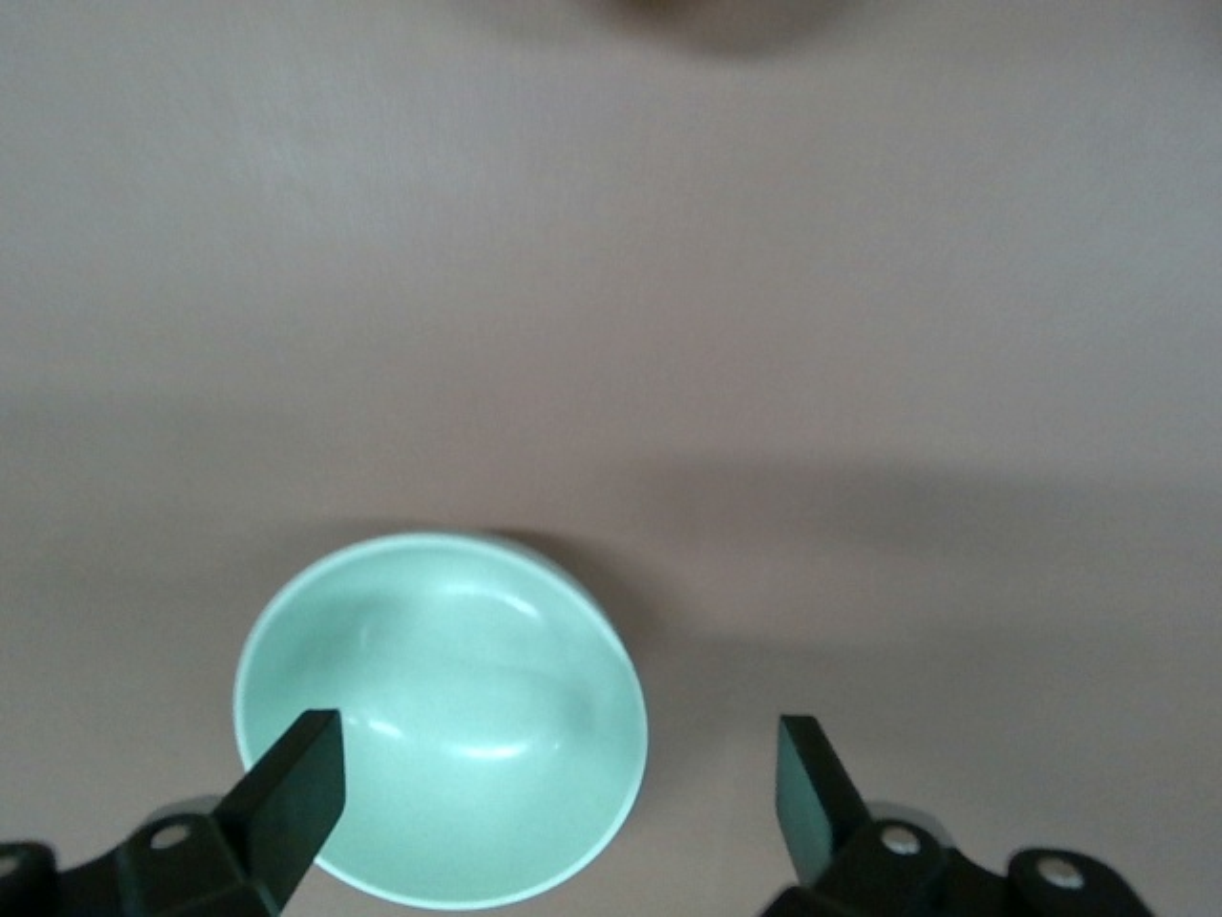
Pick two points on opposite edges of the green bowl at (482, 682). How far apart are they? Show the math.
Actual span ≈ 13.4 cm
Edges: (327, 558), (564, 877)
Span in the image = √((564 − 327)² + (877 − 558)²) = 397 px
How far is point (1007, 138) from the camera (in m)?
0.247
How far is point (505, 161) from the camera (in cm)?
25.5
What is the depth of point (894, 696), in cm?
28.9
